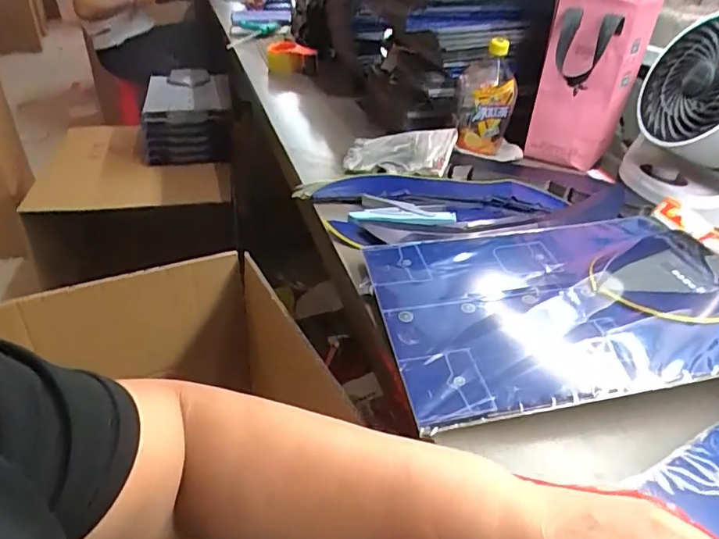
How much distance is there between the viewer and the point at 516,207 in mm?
840

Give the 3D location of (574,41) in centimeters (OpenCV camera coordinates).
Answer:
(34.6, -36.8, 87.9)

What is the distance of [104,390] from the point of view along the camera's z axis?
29.2 centimetres

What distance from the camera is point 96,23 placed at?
2.230 m

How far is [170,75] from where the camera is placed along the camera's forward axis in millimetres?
2085

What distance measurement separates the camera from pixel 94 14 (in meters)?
2.262

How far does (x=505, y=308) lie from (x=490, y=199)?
30.7 cm

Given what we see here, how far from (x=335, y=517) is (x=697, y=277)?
0.565 meters

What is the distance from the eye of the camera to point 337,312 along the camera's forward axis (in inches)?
71.79

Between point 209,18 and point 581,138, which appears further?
point 209,18

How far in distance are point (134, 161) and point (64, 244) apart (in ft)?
1.635

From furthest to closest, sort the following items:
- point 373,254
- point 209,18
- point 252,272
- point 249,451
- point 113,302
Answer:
point 209,18 > point 113,302 > point 252,272 > point 373,254 > point 249,451

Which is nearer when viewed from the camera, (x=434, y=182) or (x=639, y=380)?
(x=639, y=380)

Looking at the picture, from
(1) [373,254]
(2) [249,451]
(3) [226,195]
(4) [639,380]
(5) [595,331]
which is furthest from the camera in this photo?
(3) [226,195]

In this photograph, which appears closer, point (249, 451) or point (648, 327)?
point (249, 451)

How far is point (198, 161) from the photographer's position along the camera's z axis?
196.5 cm

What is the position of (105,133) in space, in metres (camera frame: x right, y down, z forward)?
(-0.983, -0.526, 2.111)

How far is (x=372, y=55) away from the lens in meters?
1.310

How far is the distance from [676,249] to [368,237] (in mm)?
386

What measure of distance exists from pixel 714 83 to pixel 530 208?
29.7 cm

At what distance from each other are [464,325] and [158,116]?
1698 mm

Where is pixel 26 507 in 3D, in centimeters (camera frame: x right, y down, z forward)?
(-12.5, 9.0, 20.5)

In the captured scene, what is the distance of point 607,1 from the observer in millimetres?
841
